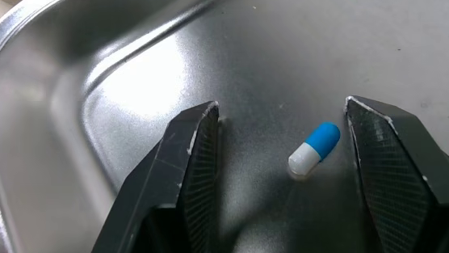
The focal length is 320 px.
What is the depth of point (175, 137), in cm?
7.8
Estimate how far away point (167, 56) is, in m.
0.125
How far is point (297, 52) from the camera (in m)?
0.120
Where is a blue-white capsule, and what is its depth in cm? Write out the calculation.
Pixel: (325, 137)
Edges: (292, 172), (336, 126)
Size in pixels = sqrt((336 - 292)^2 + (172 - 126)^2) = 64 px
Physical size ≈ 2.1 cm
Distance from the camera = focal length * physical size / size in pixels = 320 * 2.1 / 64 = 10.5 cm
